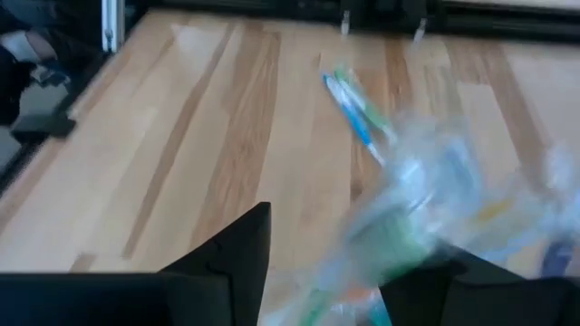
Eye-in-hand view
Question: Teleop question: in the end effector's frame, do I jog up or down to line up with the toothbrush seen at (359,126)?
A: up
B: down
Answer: B: down

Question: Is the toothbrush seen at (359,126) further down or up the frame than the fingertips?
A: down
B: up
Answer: B: up

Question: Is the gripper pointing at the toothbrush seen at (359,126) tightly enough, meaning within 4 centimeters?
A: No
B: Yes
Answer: A: No

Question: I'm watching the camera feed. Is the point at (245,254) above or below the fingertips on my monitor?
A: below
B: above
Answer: A: below

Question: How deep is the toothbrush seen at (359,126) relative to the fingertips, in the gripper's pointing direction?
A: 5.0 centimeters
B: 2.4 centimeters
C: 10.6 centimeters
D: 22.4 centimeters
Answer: D: 22.4 centimeters

